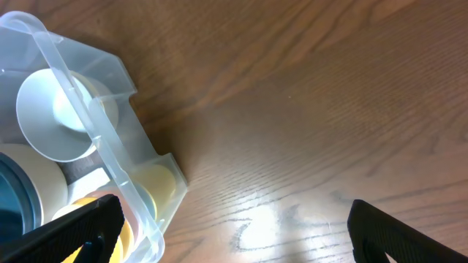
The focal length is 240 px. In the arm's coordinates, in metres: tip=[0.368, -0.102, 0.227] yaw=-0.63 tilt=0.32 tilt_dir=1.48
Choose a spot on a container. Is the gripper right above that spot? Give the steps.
Container: at (23, 36)
Where the gripper would land: (261, 129)
Offset right in the picture ≈ -0.241 m
Offset up in the picture ≈ 0.104 m
Picture right, in the arm's axes = (cos(yaw), sin(yaw)) = (cos(-0.63), sin(-0.63)) = (0.808, -0.589)
Picture up, in the arm's axes = (-sin(yaw), cos(yaw)) = (0.589, 0.808)
Move = offset right × picture right + offset up × picture up = -0.241 × (0.808, -0.589) + 0.104 × (0.589, 0.808) = (-0.133, 0.226) m
New position = tip + move = (0.368, -0.102) + (-0.133, 0.226) = (0.235, 0.124) m
Distance to move = √((-0.133)² + 0.226²) = 0.262 m
Lined up (within 0.02 m)? 0.262 ≥ 0.02, so no
